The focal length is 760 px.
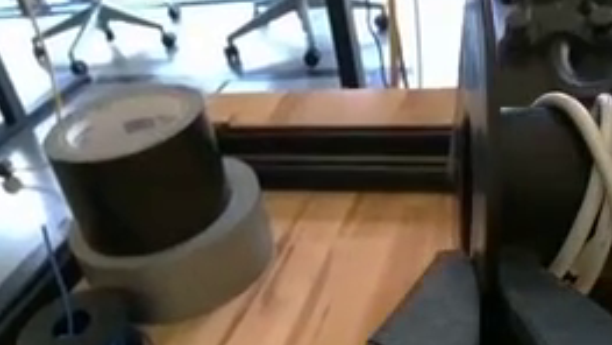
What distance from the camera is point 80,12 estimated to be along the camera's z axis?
3.553m

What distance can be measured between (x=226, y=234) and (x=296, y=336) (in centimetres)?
8.4

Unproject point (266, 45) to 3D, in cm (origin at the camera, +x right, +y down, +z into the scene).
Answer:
(-15.6, -54.0, 323.5)

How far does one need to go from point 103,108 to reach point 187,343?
0.173 metres

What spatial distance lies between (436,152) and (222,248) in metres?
0.202

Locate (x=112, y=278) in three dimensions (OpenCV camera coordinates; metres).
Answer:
(-0.124, 0.069, 0.513)

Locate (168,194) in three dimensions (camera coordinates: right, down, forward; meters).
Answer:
(-0.085, 0.014, 0.493)

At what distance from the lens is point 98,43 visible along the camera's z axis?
3.681 meters

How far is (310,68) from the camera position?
2.952 metres

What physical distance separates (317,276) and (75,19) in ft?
10.706

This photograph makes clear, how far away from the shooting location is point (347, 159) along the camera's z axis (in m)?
0.628

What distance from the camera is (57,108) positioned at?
3.146 metres

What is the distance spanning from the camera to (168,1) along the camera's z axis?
11.851 feet

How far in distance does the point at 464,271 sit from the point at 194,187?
42.1cm

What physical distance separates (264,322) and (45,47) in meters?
3.286

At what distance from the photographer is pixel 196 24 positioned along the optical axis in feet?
12.001

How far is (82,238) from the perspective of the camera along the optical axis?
53.9 centimetres

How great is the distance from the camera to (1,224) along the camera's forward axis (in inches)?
98.00
